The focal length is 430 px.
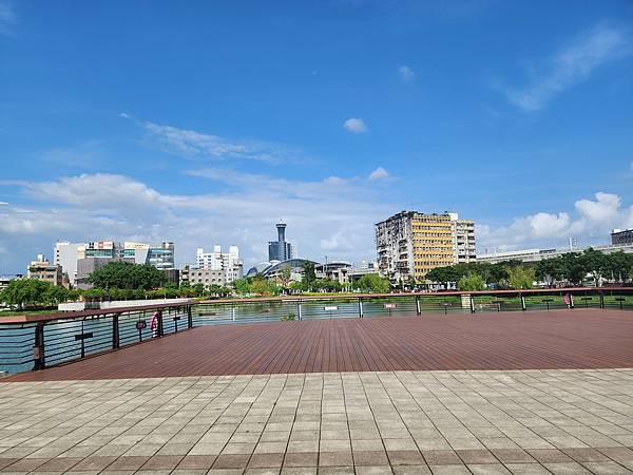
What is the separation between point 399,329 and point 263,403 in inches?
332

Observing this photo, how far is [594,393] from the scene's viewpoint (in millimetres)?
5645

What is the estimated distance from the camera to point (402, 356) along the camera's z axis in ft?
28.5

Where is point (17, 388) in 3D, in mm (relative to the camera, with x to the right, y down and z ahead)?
(-4775, 2417, 6938)

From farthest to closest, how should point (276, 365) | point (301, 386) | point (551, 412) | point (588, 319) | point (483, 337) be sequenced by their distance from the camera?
point (588, 319) → point (483, 337) → point (276, 365) → point (301, 386) → point (551, 412)

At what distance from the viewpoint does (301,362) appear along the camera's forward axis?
8359mm

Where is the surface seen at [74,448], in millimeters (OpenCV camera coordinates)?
(-2331, 2026, 4184)

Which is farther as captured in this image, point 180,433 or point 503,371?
point 503,371

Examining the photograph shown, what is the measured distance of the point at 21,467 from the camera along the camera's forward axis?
375 centimetres

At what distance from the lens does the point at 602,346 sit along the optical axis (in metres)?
9.13

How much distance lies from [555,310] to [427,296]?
19.3ft

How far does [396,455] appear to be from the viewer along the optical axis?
375cm

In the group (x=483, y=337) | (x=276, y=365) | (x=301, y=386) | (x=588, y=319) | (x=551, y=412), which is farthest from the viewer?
(x=588, y=319)

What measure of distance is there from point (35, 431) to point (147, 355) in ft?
17.4

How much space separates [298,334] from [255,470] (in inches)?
378

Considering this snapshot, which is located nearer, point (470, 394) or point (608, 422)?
point (608, 422)

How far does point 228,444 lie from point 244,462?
0.51m

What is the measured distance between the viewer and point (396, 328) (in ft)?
44.8

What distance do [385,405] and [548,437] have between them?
5.89ft

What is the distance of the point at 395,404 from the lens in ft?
17.4

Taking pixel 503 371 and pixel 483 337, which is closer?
pixel 503 371

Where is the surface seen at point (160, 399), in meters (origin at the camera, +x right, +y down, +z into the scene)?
(-2.12, 2.21, 5.93)

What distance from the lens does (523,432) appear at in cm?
425
